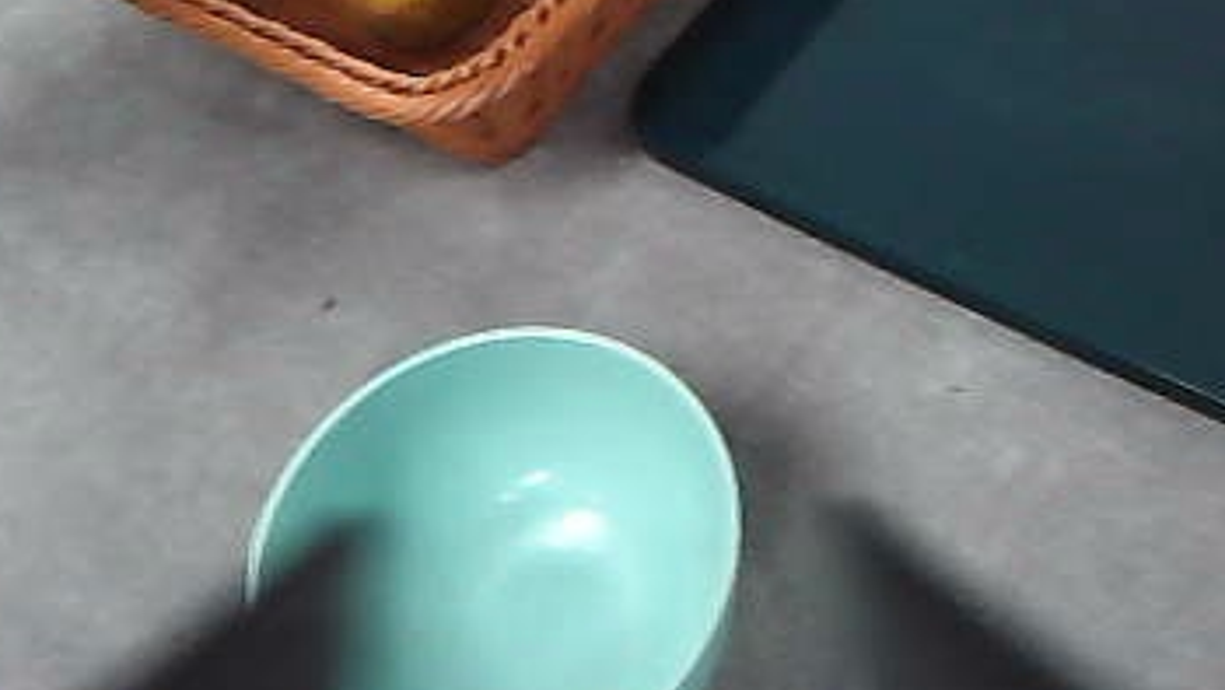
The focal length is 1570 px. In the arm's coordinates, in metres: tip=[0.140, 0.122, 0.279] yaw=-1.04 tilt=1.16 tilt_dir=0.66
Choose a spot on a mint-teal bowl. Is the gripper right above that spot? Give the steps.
Mint-teal bowl: at (509, 565)
Going straight down, the gripper lands: below the image
Offset right in the image: about -0.092 m
Offset up in the image: about 0.151 m
Image right, in the arm's axes = (cos(yaw), sin(yaw)) = (cos(-1.04), sin(-1.04)) = (0.506, -0.862)
Image up, in the arm's axes = (-sin(yaw), cos(yaw)) = (0.862, 0.506)
Move = offset right * image right + offset up * image up = -0.092 * (0.506, -0.862) + 0.151 * (0.862, 0.506) = (0.084, 0.156) m
Goal = tip + move = (0.140, 0.122) + (0.084, 0.156) = (0.224, 0.278) m
Length of the move = sqrt(0.084^2 + 0.156^2) = 0.177 m
Lined up (within 0.02 m)? 0.177 >= 0.02, so no
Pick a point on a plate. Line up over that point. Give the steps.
Plate: at (1160, 145)
Going straight down, the gripper lands: below the image
Offset right in the image: about 0.099 m
Offset up in the image: about 0.260 m
Image right, in the arm's axes = (cos(yaw), sin(yaw)) = (cos(-1.04), sin(-1.04)) = (0.506, -0.862)
Image up, in the arm's axes = (-sin(yaw), cos(yaw)) = (0.862, 0.506)
Move = offset right * image right + offset up * image up = 0.099 * (0.506, -0.862) + 0.260 * (0.862, 0.506) = (0.274, 0.046) m
Goal = tip + move = (0.140, 0.122) + (0.274, 0.046) = (0.414, 0.168) m
Length of the move = sqrt(0.274^2 + 0.046^2) = 0.278 m
Lined up before moving (within 0.02 m)? 0.278 >= 0.02, so no
